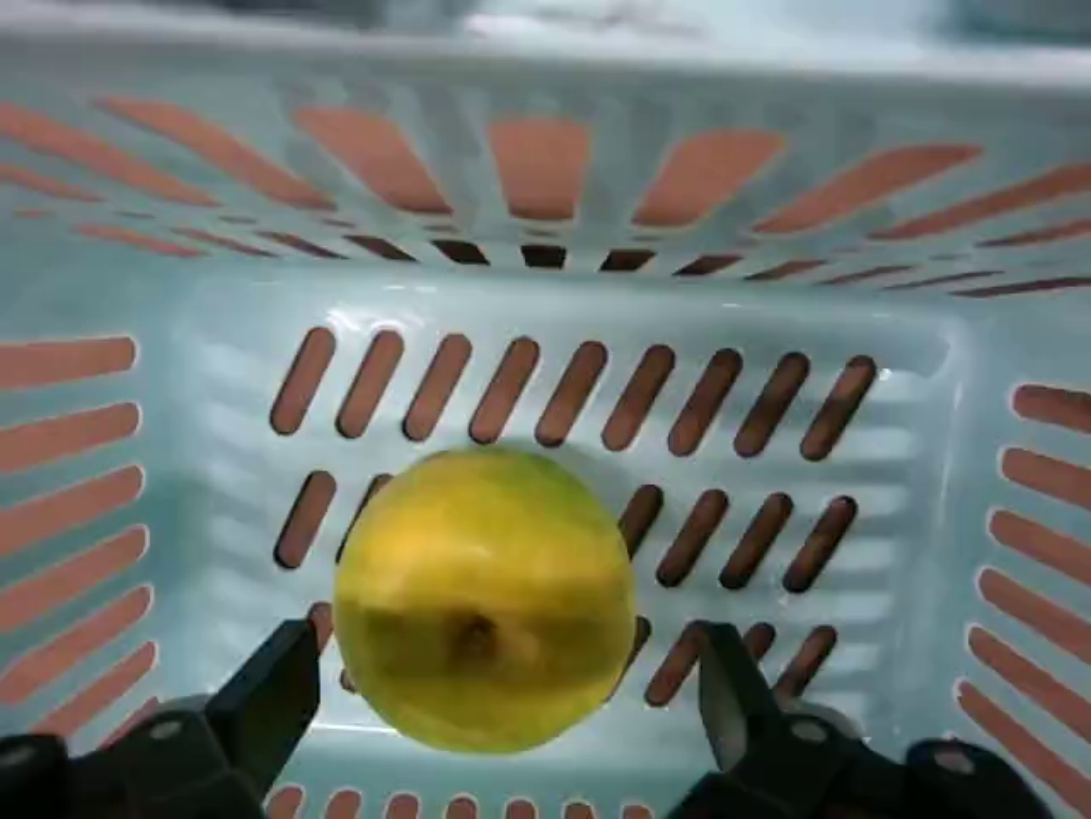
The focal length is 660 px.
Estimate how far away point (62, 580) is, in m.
0.173
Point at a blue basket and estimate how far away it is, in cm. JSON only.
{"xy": [955, 369], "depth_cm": 21.0}
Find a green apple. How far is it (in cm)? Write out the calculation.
Position in the image: (484, 601)
Endpoints: (475, 448), (491, 753)
Span in pixels = sqrt((491 - 475)^2 + (753 - 448)^2) = 305 px
Actual span ≈ 7.9 cm
Distance = focal length * actual span / span in pixels = 660 * 7.9 / 305 = 17.1 cm
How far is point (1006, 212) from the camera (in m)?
0.089
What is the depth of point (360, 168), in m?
0.085
